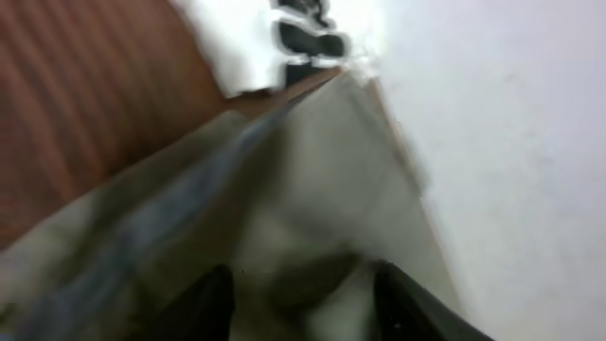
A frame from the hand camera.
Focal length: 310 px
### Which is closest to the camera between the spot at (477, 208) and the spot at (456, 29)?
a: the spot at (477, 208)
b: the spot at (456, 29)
b

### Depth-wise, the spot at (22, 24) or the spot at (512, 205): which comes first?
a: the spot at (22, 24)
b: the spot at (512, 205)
a

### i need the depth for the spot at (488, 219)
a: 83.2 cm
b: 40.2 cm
b

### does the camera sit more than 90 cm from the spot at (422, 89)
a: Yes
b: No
b

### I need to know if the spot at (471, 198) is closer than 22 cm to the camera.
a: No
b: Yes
a

